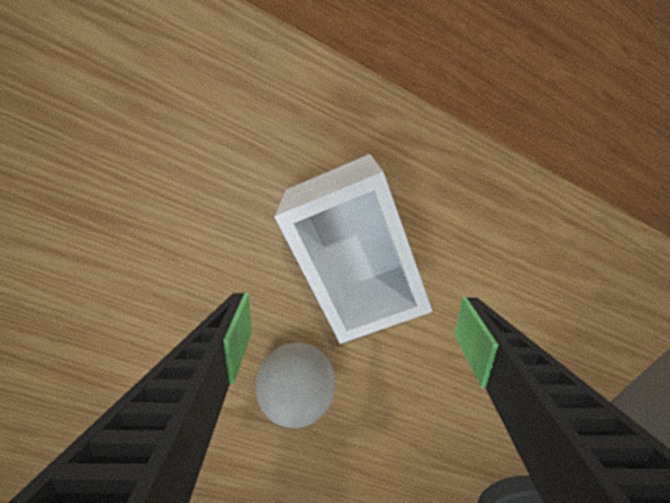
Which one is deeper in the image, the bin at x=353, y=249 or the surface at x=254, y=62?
bin at x=353, y=249
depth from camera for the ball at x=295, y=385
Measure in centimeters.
25.3
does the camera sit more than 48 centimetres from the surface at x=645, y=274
Nope.
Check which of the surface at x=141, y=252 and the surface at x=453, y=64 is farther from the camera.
surface at x=453, y=64
